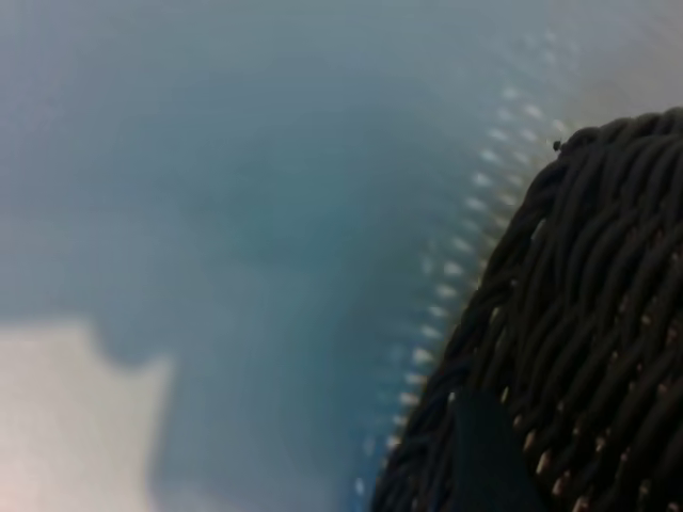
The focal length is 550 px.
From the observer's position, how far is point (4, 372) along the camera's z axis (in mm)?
127

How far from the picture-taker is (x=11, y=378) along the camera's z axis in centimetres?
12.8

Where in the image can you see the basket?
[603,277]

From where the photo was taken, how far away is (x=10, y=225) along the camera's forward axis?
0.416 feet
